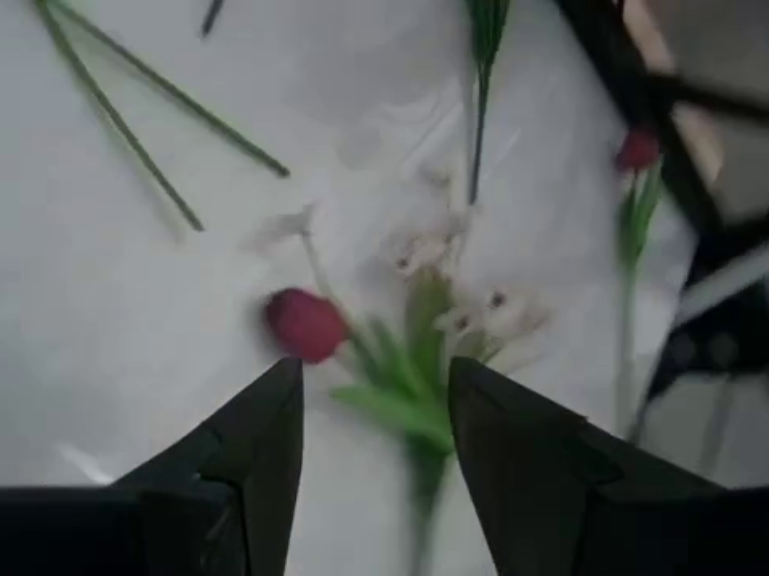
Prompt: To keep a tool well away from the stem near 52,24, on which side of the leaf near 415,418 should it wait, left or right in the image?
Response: Right

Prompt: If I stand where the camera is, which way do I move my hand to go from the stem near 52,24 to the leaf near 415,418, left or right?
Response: Right

